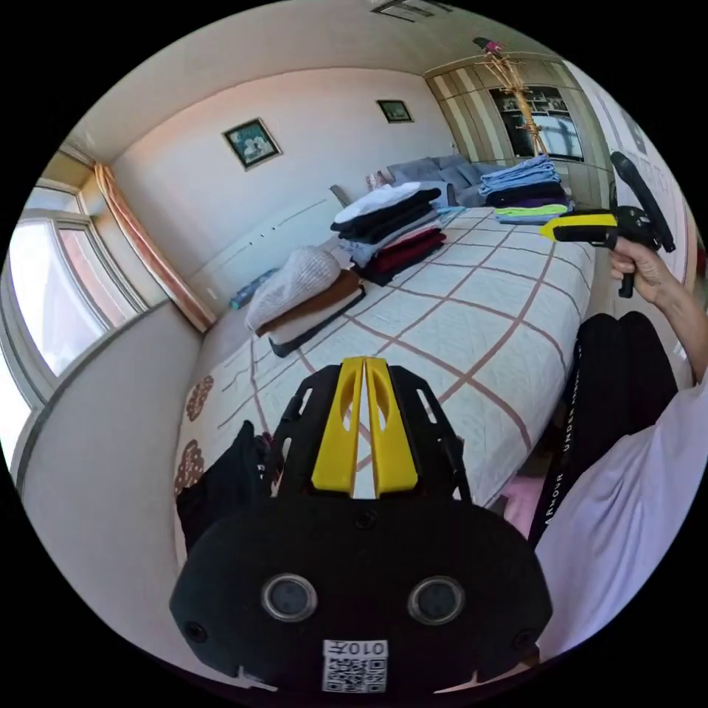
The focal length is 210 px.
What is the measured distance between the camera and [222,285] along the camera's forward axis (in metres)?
2.262

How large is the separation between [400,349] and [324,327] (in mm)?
376

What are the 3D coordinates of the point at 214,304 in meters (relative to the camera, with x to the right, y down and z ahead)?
(-1.888, -0.743, 2.312)

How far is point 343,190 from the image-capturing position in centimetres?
231.7

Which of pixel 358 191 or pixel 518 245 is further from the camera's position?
pixel 358 191

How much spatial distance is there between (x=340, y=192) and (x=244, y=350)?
261.3 centimetres

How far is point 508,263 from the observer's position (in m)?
0.593

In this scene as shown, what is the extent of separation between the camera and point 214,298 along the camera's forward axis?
7.501 feet

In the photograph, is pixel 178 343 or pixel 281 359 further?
pixel 178 343

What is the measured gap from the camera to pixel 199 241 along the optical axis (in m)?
1.876

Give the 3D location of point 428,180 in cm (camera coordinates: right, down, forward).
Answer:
(102.7, -260.2, 220.3)

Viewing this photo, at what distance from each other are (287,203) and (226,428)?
8.983 feet

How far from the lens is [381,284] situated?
2.834ft

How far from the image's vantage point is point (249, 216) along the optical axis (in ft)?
6.619

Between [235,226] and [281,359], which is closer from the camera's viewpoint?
[281,359]

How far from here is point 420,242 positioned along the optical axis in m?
0.821

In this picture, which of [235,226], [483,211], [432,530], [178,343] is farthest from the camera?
[235,226]

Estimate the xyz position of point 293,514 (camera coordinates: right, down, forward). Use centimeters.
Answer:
(-1.8, 4.3, 4.7)

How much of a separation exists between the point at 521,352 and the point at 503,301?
19.3cm

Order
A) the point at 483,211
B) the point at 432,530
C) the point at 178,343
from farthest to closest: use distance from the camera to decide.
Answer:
the point at 178,343
the point at 483,211
the point at 432,530

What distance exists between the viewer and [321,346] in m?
0.751

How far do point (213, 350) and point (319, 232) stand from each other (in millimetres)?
2047

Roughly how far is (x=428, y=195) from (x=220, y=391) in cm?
133.7
